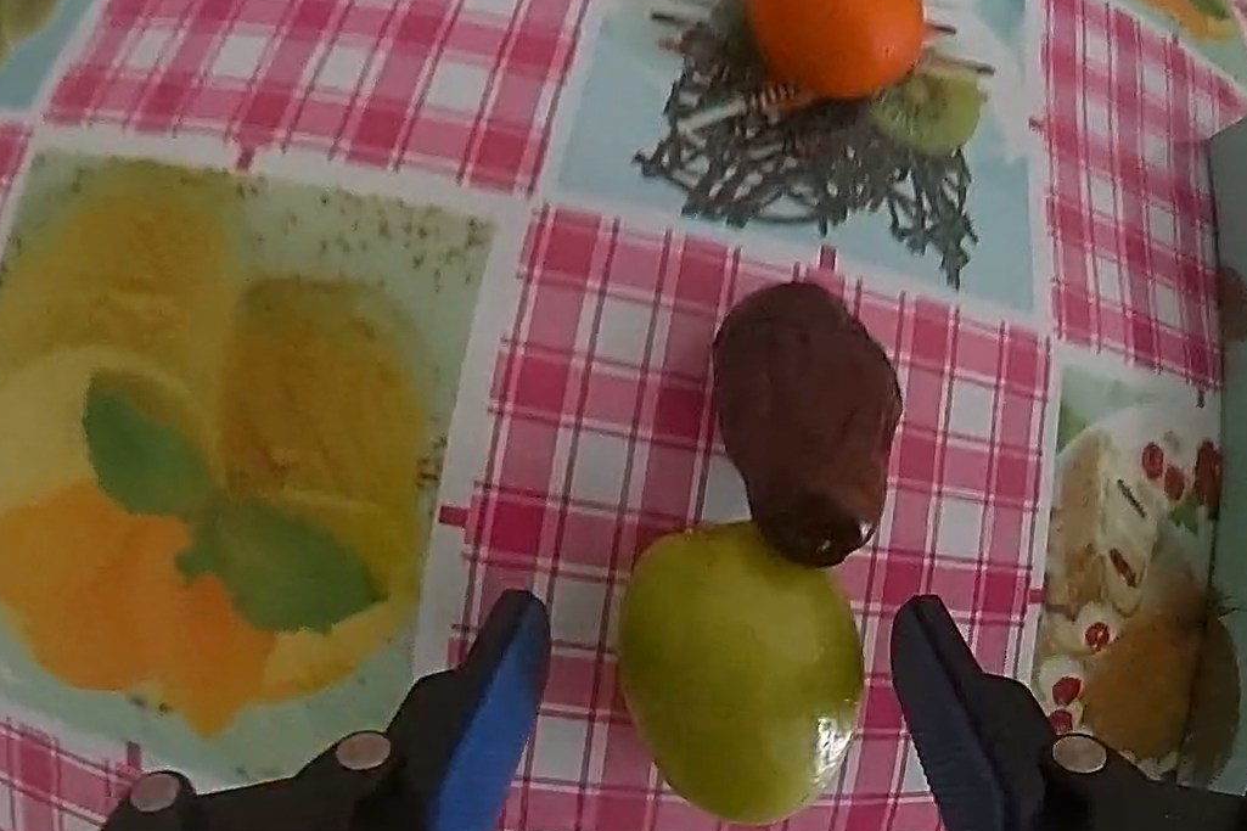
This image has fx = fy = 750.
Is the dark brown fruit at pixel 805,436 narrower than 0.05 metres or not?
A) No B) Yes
B
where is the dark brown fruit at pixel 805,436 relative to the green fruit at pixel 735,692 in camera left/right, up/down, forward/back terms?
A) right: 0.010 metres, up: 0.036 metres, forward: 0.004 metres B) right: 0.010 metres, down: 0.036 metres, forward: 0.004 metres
A
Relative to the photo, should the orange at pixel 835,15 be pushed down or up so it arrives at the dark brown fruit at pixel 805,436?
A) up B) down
B
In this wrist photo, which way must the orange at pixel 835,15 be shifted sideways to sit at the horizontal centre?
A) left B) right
A
